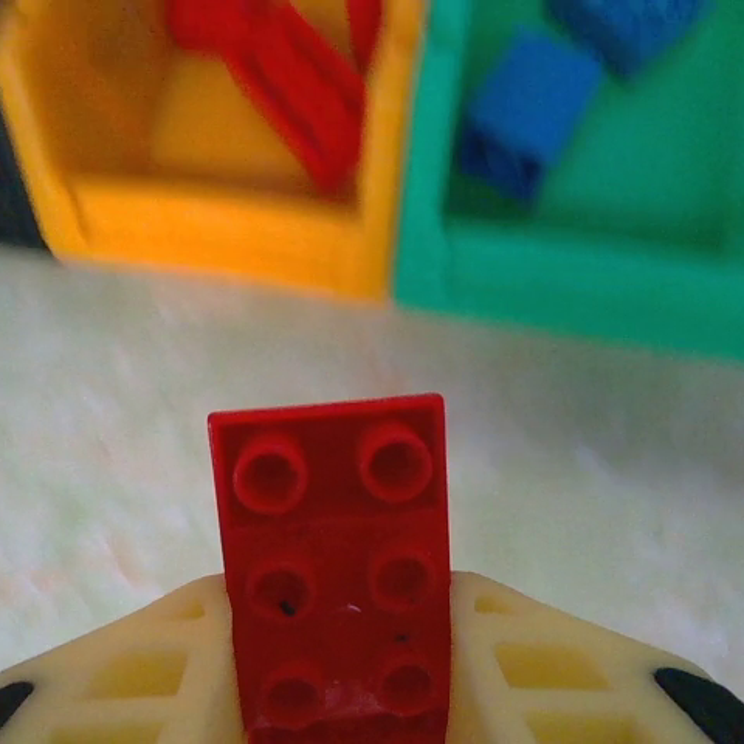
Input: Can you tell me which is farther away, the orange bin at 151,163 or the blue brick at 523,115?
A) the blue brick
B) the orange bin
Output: B
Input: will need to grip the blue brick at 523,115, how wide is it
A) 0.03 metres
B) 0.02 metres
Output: A
